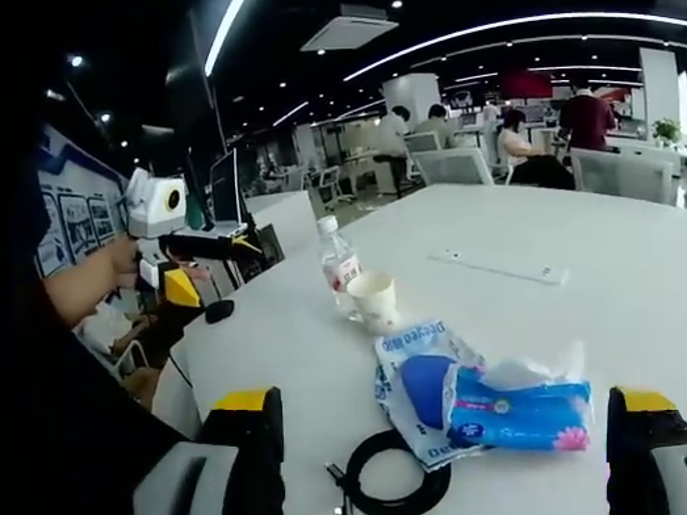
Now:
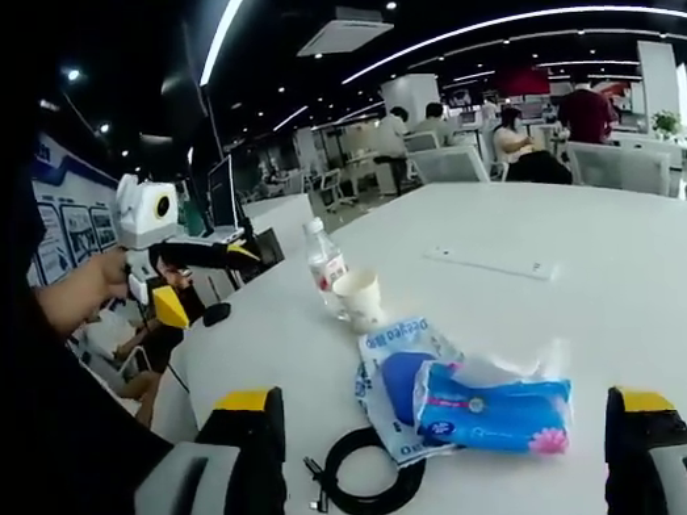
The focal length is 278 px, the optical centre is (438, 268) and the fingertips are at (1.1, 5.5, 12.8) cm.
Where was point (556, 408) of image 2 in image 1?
[576, 408]
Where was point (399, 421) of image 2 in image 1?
[424, 423]
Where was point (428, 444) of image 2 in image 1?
[457, 446]
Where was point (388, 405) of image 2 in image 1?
[410, 408]
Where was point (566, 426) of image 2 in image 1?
[586, 425]
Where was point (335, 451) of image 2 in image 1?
[357, 454]
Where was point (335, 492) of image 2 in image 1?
[358, 496]
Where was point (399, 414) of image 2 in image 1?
[423, 417]
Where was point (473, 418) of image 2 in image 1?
[500, 419]
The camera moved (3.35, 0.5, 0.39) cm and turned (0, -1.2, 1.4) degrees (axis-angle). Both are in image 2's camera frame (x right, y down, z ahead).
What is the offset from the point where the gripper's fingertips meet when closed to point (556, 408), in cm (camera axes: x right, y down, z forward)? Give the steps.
In image 1: (576, 408)
Lens distortion: too large to triangulate
Estimated depth ≈ 20.2 cm
Right of the camera ≈ 10.2 cm
Down from the camera ≈ 12.1 cm
Offset = (right, down, depth) - fingertips = (10.2, 12.1, 20.2) - (1.1, 5.5, 12.8) = (9.1, 6.6, 7.4) cm
Between the fingers? no
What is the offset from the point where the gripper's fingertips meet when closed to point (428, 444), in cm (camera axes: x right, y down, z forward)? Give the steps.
In image 1: (457, 446)
Lens distortion: too large to triangulate
Estimated depth ≈ 20.7 cm
Right of the camera ≈ -0.9 cm
Down from the camera ≈ 15.4 cm
Offset = (right, down, depth) - fingertips = (-0.9, 15.4, 20.7) - (1.1, 5.5, 12.8) = (-2.0, 9.9, 7.9) cm
Between the fingers? no
